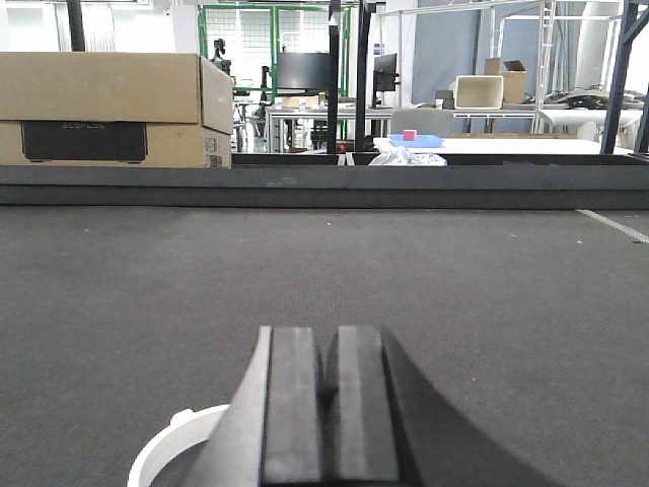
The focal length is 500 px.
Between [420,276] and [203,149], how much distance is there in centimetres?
53.5

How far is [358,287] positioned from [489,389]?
22.8cm

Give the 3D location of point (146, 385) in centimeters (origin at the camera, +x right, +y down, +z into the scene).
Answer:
(-14.7, 13.1, 41.8)

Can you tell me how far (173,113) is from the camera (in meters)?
0.960

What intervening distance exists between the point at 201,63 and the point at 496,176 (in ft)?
1.950

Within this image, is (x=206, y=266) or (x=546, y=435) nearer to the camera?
(x=546, y=435)

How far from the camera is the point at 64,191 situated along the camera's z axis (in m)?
0.982

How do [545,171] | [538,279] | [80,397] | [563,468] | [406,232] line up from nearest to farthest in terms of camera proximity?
[563,468]
[80,397]
[538,279]
[406,232]
[545,171]

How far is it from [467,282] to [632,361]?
0.671 ft

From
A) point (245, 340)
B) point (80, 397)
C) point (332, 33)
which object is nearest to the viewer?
point (80, 397)

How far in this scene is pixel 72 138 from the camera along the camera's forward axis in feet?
3.202

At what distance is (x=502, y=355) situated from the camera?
46.1 centimetres

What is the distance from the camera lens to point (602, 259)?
0.705 meters

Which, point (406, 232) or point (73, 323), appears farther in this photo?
point (406, 232)

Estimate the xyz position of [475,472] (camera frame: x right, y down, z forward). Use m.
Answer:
(0.020, 0.033, 0.069)

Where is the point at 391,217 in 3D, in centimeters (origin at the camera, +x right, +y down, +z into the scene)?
(12.2, -1.7, 90.6)

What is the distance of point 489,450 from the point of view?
0.075 m

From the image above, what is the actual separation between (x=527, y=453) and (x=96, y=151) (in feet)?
2.995

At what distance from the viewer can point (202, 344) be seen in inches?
18.99

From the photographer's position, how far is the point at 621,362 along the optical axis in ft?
1.479

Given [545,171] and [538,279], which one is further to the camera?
[545,171]

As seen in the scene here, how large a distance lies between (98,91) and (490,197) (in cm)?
76.7

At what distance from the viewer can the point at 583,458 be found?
1.106 ft
